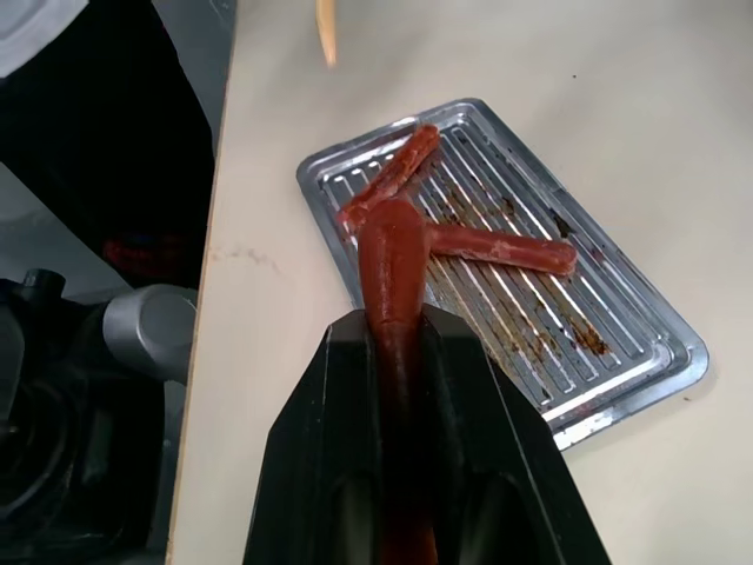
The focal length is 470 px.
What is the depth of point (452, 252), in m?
0.256
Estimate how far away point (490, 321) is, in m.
0.243
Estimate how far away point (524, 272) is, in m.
0.251
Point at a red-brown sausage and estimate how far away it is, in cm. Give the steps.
Position in the image: (555, 258)
Opposite edges: (499, 263), (504, 233)
Apparent span = sqrt((504 - 499)^2 + (263 - 233)^2) = 30 px
True span ≈ 1.6 cm
Depth = focal length * true span / apparent span = 470 * 1.6 / 30 = 25.1 cm
